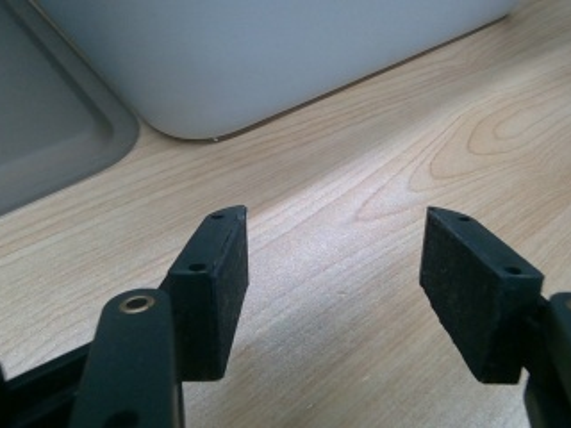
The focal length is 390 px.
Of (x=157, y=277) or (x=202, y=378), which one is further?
(x=157, y=277)

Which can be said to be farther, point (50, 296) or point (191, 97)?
point (191, 97)

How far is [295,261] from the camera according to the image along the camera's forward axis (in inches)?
5.41

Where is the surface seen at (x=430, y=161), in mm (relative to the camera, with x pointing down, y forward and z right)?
(-24, 177, 67)

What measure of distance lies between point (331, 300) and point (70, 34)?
180mm

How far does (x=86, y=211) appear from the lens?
0.144 m

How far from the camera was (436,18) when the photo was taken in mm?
216

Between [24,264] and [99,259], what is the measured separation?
2.3 cm

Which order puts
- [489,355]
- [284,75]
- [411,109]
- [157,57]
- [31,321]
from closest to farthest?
1. [489,355]
2. [31,321]
3. [157,57]
4. [284,75]
5. [411,109]

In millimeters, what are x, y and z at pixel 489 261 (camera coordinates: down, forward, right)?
(9, 72, 39)

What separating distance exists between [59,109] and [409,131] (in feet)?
0.534

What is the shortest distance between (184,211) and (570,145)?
0.193 metres

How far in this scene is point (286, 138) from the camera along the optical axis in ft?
0.588

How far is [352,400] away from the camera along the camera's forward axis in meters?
0.109

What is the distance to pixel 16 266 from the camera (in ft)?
0.422

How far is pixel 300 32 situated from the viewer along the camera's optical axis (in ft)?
0.517

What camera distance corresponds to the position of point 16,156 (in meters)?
0.156

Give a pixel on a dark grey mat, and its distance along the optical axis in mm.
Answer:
[0,134], 163 mm
